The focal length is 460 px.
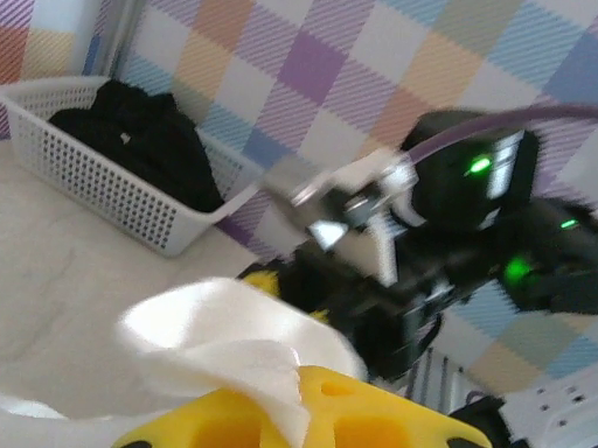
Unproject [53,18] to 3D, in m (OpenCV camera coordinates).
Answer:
(-0.370, -0.310, 0.675)

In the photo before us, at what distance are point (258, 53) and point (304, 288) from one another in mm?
572

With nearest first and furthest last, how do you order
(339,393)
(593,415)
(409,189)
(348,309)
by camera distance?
(339,393), (348,309), (409,189), (593,415)

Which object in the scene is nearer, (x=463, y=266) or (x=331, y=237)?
(x=331, y=237)

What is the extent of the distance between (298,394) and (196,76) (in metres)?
0.785

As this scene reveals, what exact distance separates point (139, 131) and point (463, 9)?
504 mm

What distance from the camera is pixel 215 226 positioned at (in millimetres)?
793

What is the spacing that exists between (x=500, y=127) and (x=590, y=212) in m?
0.127

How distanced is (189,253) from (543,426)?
1.586ft

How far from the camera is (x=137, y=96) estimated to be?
0.778 meters

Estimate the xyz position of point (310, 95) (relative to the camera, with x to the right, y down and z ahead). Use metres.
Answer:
(0.018, -0.207, 0.732)

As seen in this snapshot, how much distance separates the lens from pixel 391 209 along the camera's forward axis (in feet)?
0.907

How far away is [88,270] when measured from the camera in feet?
1.813

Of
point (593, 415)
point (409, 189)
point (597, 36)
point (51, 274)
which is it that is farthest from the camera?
point (597, 36)

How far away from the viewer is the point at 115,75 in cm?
81.9

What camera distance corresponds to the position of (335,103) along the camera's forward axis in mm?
723

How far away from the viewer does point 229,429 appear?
0.071 m

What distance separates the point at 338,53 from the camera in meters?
0.700

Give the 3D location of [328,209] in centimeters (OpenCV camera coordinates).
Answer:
(1.4, -0.7, 21.7)

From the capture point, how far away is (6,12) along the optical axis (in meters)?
0.603

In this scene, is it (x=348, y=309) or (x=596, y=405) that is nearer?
(x=348, y=309)

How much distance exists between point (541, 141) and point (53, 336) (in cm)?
46.1
